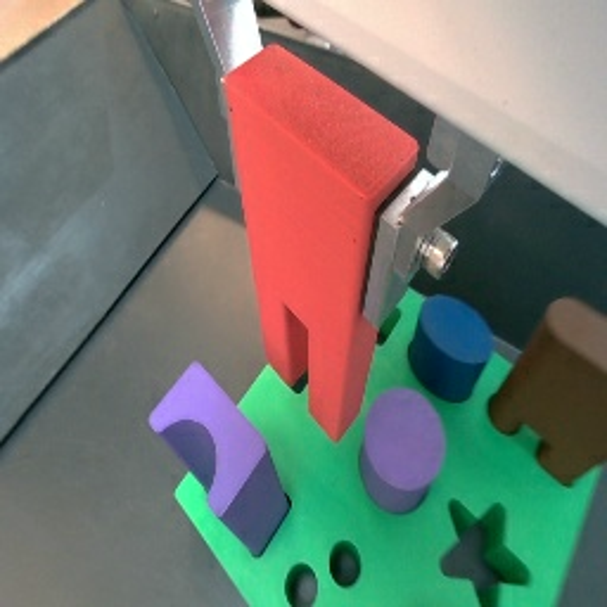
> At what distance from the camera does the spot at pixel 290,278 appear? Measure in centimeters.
The spot at pixel 290,278 sits about 16.1 centimeters away.
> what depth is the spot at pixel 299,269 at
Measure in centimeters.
Looks like 15.1 centimeters.
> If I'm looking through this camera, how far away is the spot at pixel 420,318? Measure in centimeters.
26.6 centimeters.
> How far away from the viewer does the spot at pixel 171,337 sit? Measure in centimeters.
I'd estimate 39.8 centimeters.
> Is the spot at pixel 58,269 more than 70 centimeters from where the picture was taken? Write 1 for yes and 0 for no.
0
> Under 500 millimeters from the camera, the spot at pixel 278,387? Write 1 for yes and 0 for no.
1
